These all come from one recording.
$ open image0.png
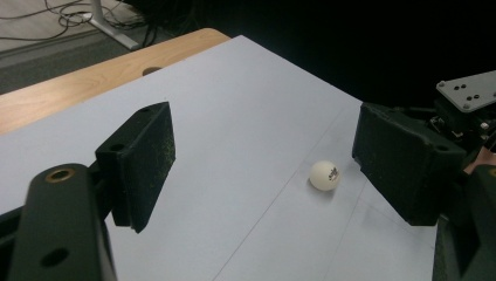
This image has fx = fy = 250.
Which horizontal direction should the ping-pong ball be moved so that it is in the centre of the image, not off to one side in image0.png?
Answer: left
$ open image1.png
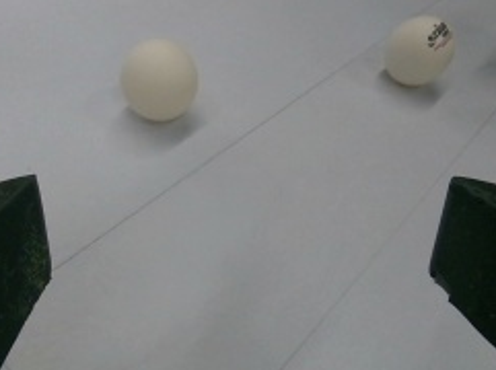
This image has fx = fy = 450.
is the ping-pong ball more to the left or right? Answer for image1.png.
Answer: left
